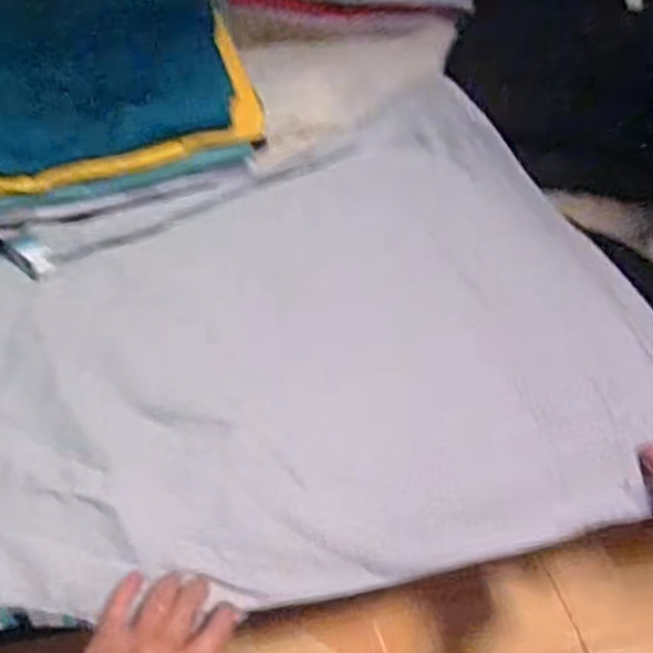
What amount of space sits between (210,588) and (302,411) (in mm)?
152

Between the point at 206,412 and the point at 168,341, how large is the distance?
2.92 inches

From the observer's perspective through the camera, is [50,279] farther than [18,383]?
Yes

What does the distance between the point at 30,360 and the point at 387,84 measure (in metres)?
0.47

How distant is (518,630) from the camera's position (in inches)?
34.68

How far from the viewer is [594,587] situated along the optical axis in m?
0.92

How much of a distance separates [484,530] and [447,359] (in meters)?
0.14

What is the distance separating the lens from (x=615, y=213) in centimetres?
71.7

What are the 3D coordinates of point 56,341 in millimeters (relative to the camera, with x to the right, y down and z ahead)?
(-221, 12, 556)

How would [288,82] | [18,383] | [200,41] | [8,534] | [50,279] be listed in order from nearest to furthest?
[8,534] → [18,383] → [50,279] → [200,41] → [288,82]

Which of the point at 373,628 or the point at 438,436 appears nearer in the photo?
the point at 438,436

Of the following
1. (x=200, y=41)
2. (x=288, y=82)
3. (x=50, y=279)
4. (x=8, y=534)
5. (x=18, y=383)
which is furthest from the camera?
(x=288, y=82)

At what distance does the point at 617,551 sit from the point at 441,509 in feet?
1.58

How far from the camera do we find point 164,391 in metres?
0.54

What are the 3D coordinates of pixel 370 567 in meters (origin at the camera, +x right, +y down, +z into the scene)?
(0.034, 0.186, 0.530)

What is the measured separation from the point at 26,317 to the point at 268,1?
1.498 ft

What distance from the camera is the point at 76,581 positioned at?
18.37 inches

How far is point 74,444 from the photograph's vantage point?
501 millimetres

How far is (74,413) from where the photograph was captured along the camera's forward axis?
51.6 centimetres

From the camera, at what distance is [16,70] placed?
2.116 feet

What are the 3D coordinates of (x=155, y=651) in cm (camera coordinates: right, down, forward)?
(-11.3, 21.7, 43.3)

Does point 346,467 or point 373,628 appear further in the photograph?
point 373,628

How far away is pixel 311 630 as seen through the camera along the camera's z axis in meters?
0.87
